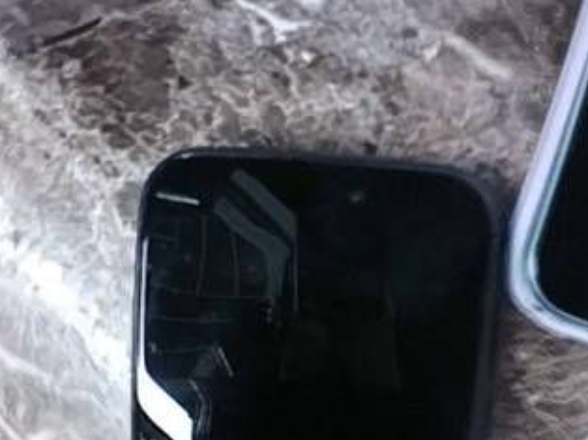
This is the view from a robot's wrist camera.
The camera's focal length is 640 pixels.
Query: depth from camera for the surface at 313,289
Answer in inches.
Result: 5.1
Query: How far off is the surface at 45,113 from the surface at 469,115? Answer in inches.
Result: 4.0
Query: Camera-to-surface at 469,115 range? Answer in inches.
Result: 5.6
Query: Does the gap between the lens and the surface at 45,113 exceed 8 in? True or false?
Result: false
